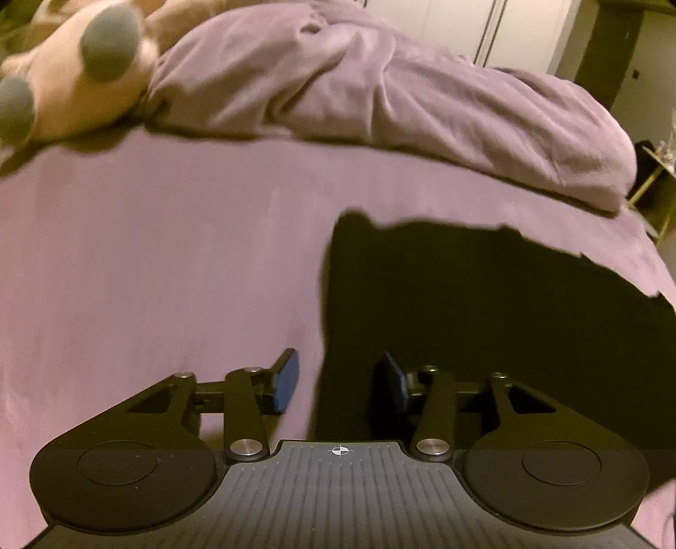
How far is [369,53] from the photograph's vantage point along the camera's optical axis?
41.2cm

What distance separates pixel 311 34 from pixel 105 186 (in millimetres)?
319

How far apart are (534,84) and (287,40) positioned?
46.9 centimetres

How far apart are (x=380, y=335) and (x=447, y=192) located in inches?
9.42

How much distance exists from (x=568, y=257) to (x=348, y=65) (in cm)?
39.2

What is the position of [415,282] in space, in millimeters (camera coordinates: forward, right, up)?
(218, 55, -2)

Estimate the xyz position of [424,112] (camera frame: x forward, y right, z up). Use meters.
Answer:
(0.382, 0.121, 0.231)

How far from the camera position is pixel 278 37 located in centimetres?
29.8

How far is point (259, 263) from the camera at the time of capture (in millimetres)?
228

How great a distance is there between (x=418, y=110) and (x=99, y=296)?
16.63 inches

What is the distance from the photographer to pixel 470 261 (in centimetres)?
24.3

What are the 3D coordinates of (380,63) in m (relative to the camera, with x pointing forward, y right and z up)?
(0.397, 0.066, 0.329)

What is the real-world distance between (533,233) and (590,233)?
16.5 cm

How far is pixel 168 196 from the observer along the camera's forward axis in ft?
0.876

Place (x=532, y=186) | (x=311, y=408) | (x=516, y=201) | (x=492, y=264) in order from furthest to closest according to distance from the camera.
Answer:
1. (x=532, y=186)
2. (x=516, y=201)
3. (x=492, y=264)
4. (x=311, y=408)

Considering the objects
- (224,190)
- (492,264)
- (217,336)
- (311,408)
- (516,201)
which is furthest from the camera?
(516,201)

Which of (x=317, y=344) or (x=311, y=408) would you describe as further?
(x=317, y=344)

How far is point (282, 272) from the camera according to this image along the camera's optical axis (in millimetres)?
226

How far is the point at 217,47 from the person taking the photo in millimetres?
302

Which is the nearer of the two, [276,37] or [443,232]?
[443,232]

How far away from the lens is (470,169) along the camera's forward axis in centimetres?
41.5

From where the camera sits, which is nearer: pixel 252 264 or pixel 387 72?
pixel 252 264

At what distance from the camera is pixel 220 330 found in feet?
0.606
